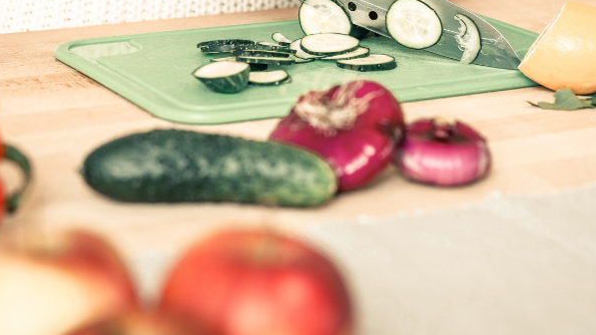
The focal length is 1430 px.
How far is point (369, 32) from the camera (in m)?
1.173
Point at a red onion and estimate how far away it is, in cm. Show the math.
Location: (346, 129)
Edge pixels: (280, 122), (401, 136)
Span in the image = √((401 − 280)² + (136 − 122)²) = 122 px
Physical span ≈ 7.3 cm
Depth = focal length × physical span / span in the image = 1430 × 7.3 / 122 = 85.6 cm
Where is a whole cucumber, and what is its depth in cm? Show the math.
Location: (208, 169)
Edge pixels: (84, 164), (335, 177)
Span in the image = √((335 − 84)² + (177 − 164)²) = 251 px
Physical span ≈ 14.3 cm
Depth = focal length × physical span / span in the image = 1430 × 14.3 / 251 = 81.5 cm
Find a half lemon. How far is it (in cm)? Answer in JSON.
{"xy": [581, 51], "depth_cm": 98.8}
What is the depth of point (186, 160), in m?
0.806
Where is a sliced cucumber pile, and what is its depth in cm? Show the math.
Location: (287, 52)
Edge pixels: (193, 74), (392, 58)
Span in the image = √((392 − 193)² + (74 − 58)²) = 200 px
Physical span ≈ 15.0 cm
Depth = focal length × physical span / span in the image = 1430 × 15.0 / 200 = 107.2 cm
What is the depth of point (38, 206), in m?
0.822
